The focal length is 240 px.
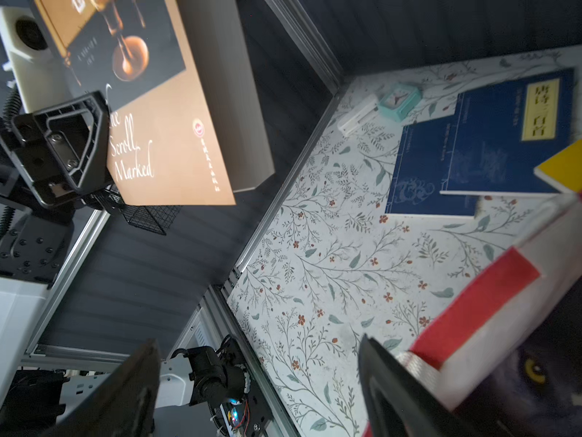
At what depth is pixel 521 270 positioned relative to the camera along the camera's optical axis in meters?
0.177

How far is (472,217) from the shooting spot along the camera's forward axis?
15.89 inches

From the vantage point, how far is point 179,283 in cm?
68.0

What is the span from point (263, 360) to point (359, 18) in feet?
2.421

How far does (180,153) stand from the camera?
0.414ft

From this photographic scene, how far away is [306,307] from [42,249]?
438mm

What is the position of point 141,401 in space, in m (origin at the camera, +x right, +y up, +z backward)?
(-0.050, -0.057, -0.078)

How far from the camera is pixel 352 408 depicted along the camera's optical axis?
0.404 m

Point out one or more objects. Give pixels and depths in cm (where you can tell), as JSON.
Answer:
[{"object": "small teal clock", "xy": [399, 99], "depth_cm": 54.5}, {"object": "dark book", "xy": [566, 358]}]

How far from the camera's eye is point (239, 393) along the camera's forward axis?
0.498 meters

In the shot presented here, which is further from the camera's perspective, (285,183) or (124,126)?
(285,183)

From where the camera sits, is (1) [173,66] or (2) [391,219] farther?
(2) [391,219]

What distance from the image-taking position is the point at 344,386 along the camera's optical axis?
1.389 ft

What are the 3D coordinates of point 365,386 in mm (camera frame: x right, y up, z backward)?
(27, -58, -96)

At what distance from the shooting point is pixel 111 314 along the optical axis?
59.4cm

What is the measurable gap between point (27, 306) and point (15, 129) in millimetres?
192

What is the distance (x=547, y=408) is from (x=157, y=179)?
0.436m

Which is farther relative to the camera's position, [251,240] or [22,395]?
[251,240]
